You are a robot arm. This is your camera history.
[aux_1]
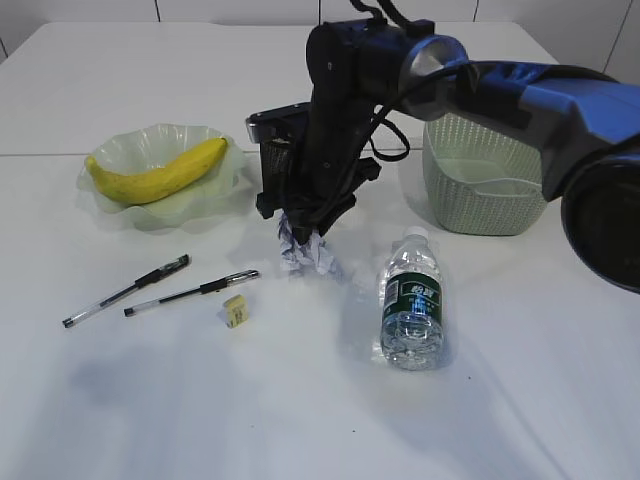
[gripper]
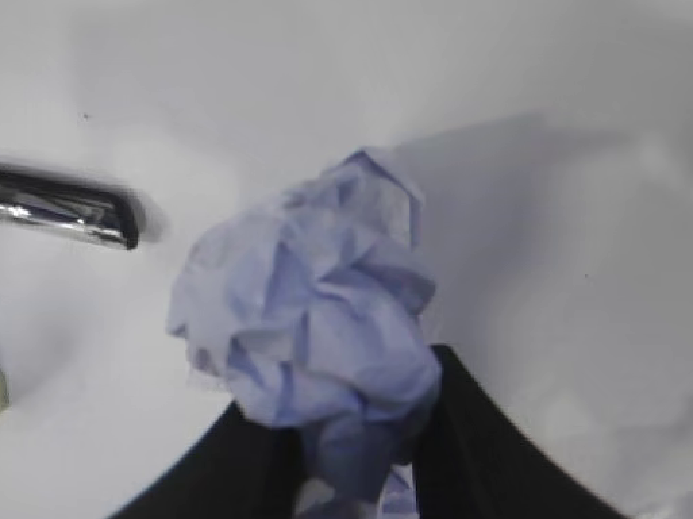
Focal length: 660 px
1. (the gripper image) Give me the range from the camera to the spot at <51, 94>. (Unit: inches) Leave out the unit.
6.6
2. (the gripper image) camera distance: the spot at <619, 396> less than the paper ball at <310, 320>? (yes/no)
no
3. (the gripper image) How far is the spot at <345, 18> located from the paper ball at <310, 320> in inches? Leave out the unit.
3.8
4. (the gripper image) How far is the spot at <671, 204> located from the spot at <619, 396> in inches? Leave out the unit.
2.0
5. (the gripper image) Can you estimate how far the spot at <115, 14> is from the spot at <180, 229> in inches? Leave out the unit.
2.2
